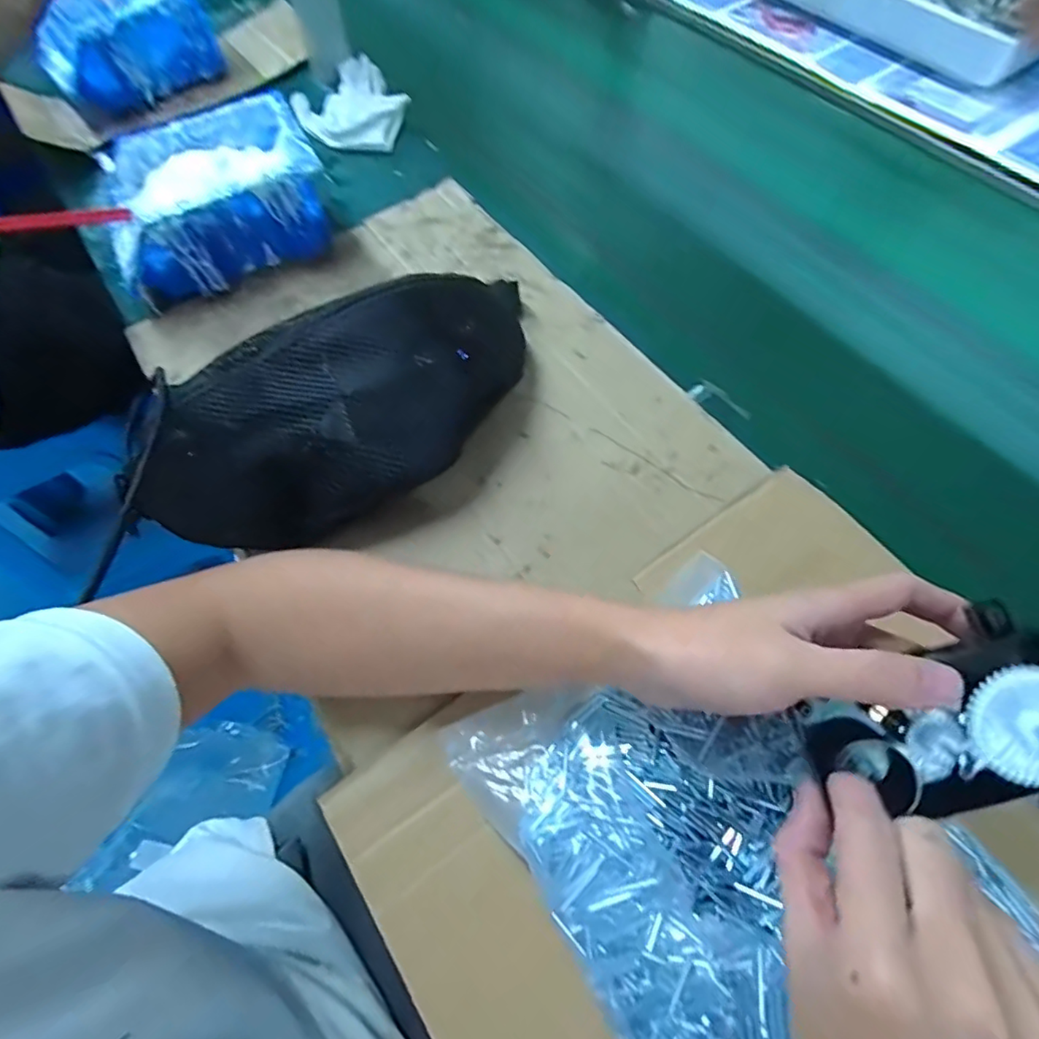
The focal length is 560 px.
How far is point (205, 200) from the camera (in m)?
0.443
